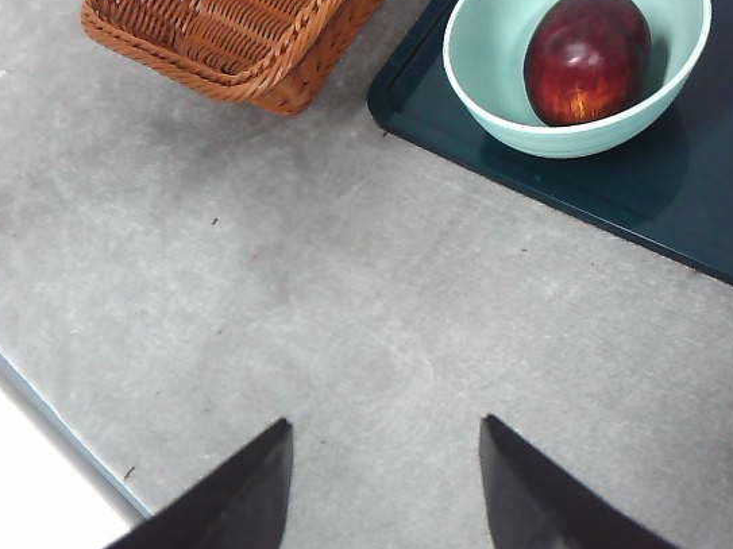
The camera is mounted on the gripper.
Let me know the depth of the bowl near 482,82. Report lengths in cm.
Looks like 32.6 centimetres.
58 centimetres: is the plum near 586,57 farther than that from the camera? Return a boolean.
False
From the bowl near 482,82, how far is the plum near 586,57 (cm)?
Straight line: 5.9 centimetres.
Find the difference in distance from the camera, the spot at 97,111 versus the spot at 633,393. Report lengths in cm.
The gap is 20.4 centimetres.
